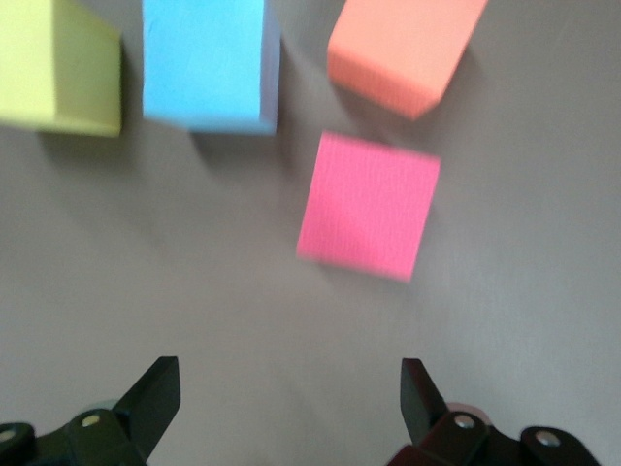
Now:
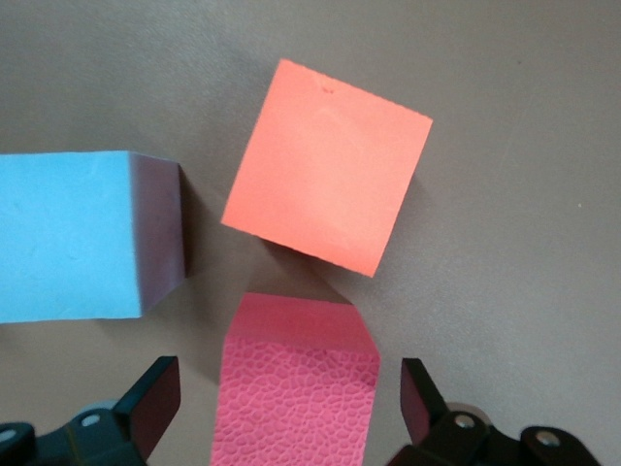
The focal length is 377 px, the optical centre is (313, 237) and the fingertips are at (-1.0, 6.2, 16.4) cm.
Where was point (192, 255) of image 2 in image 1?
[283, 114]
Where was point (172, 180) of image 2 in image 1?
[277, 41]
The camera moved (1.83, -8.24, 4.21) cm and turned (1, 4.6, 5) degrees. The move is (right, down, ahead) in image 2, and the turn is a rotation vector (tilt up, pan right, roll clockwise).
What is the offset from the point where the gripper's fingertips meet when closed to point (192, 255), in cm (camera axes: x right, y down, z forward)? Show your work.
In image 1: (283, 114)
Lens distortion: small
Corrected for the turn = (283, 114) rotated by (-1, -4.6, -5) degrees = (242, 124)
Shift in y = 124 - 255 = -131 px
Pixels from centre = 124 - 237 = -113 px
Depth = (focal length × move down - pixels from centre × move ahead) / shift = (377 × (-8.24) - (-113) × 4.21) / (-131) = (-3106.48 - (-475.73)) / (-131) = -2630.75 / (-131) = 20.1 cm
Right of the camera = (x - centre x) × depth / focal length = (192 - 313) × 20.1 / 377 = -6.5 cm
Down from the camera = (y - centre y) × depth / focal length = (255 - 237) × 20.1 / 377 = 1.0 cm
From the fingertips = (right, down, depth) - fingertips = (-6.5, 1.0, 20.1) - (-1.0, 6.2, 16.4) = (-5.5, -5.2, 3.7) cm
Between the fingers? no
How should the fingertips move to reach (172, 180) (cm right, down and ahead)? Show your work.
In image 1: (277, 41)
Lens distortion: small
Corrected for the turn = (277, 41) rotated by (-1, -4.6, -5) degrees = (230, 52)
Shift in y = 52 - 180 = -128 px
Pixels from centre = 52 - 237 = -185 px
Depth = (focal length × move down - pixels from centre × move ahead) / shift = (377 × (-8.24) - (-185) × 4.21) / (-128) = (-3106.48 - (-778.85)) / (-128) = -2327.63 / (-128) = 18.2 cm
Right of the camera = (x - centre x) × depth / focal length = (172 - 313) × 18.2 / 377 = -6.8 cm
Down from the camera = (y - centre y) × depth / focal length = (180 - 237) × 18.2 / 377 = -2.8 cm
From the fingertips = (right, down, depth) - fingertips = (-6.8, -2.8, 18.2) - (-1.0, 6.2, 16.4) = (-5.8, -9.0, 1.8) cm
Between the fingers? no
